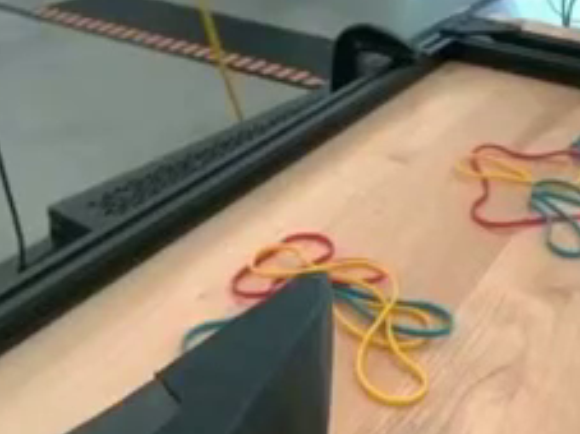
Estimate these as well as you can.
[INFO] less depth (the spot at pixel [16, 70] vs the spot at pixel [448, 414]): the spot at pixel [448, 414]
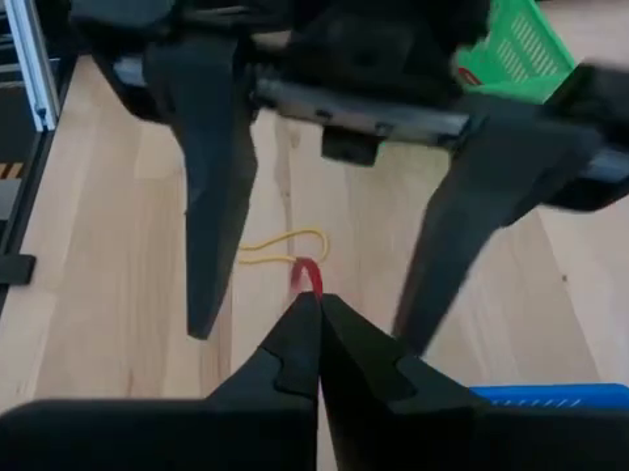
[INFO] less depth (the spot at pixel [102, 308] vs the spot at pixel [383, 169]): the spot at pixel [102, 308]
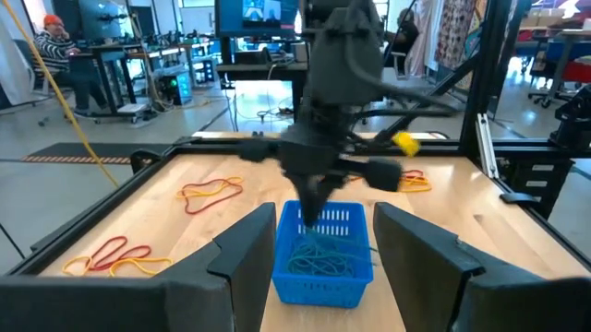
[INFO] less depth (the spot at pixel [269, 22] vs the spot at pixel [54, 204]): the spot at pixel [269, 22]
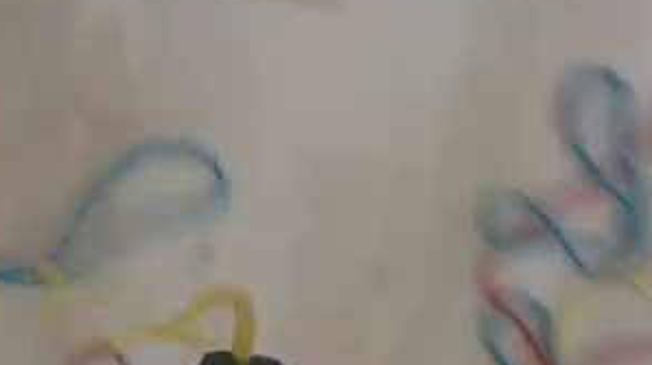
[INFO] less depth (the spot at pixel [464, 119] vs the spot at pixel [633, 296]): the spot at pixel [464, 119]
